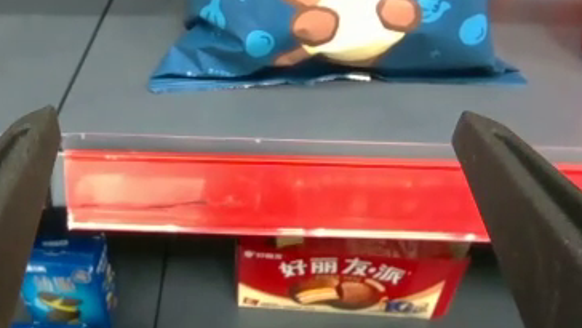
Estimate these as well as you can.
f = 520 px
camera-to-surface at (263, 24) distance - 258 millimeters
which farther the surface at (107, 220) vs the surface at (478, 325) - the surface at (478, 325)
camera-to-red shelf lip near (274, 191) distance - 254 millimeters
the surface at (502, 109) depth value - 284 millimeters
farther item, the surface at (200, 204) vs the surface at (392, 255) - the surface at (392, 255)
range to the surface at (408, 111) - 277 millimeters
